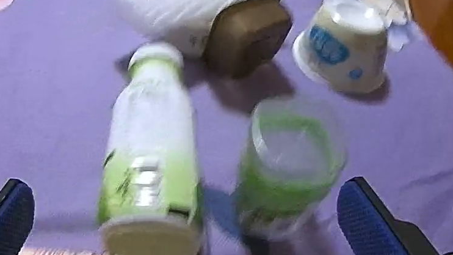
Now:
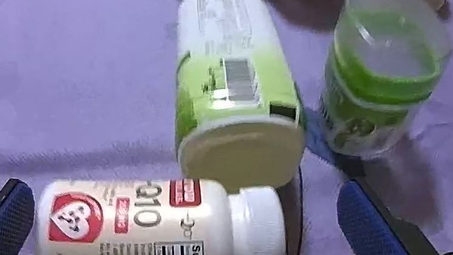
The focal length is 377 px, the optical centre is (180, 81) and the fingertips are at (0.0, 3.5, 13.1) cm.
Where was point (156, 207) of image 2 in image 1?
out of view
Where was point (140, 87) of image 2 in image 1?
[83, 163]
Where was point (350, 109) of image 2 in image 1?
[253, 201]
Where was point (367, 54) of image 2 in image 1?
[265, 159]
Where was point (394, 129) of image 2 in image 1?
[297, 217]
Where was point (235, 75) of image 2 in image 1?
[146, 177]
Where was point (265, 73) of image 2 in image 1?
[171, 176]
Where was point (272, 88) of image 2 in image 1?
[173, 191]
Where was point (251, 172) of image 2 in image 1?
[156, 252]
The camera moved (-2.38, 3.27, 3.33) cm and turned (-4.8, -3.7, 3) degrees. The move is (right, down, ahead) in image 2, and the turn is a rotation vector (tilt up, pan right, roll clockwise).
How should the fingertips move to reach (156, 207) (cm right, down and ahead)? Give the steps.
Match in image 1: out of view, so can't triangulate
Depth ≈ 11.6 cm
Right of the camera ≈ -0.8 cm
Down from the camera ≈ 4.1 cm
From the fingertips = (right, down, depth) − fingertips = (-0.8, 4.1, 11.6) − (0.0, 3.5, 13.1) = (-0.8, 0.6, -1.5) cm
Would the fingertips close on that exact spot? yes
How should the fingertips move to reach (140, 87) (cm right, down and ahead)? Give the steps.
Match in image 1: (83, 163)
Lens distortion: small
Without the rotation = (83, 163) rotated by (4.8, 3.7, -3) degrees = (113, 134)
Parallax in y = 134 − 87 = 47 px
Pixels from centre = 134 − 81 = 53 px
Depth = (focal length × move down − pixels from centre × move ahead) / parallax = (377 × 3.27 − 53 × 3.33) / 47 = (1232.79 − 176.49) / 47 = 1056.3 / 47 = 22.5 cm
Right of the camera = (x − centre x) × depth / focal length = (140 − 180) × 22.5 / 377 = -2.4 cm
Down from the camera = (y − centre y) × depth / focal length = (87 − 81) × 22.5 / 377 = 0.4 cm
From the fingertips = (right, down, depth) − fingertips = (-2.4, 0.4, 22.5) − (0.0, 3.5, 13.1) = (-2.4, -3.1, 9.4) cm
Would the fingertips close on that exact spot? no
